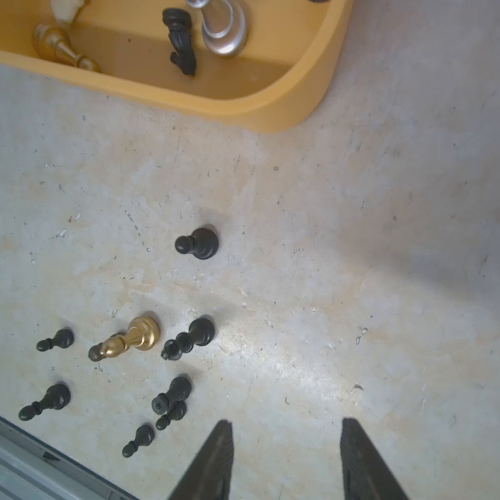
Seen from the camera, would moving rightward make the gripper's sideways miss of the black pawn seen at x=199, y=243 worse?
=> yes
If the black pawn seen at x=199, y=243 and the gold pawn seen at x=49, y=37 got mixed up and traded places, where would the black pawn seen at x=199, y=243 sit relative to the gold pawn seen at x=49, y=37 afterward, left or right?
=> left
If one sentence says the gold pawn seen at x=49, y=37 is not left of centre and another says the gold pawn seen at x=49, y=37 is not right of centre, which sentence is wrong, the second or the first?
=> the first
